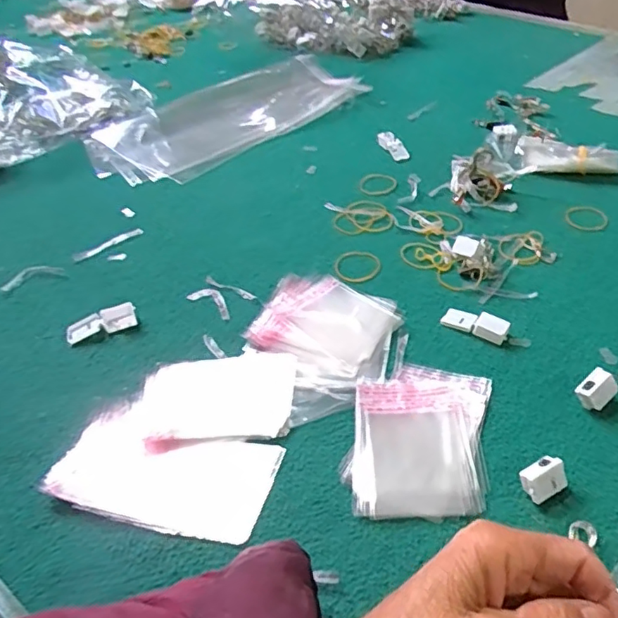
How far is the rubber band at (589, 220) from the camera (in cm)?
58.3
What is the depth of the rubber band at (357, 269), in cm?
53.5
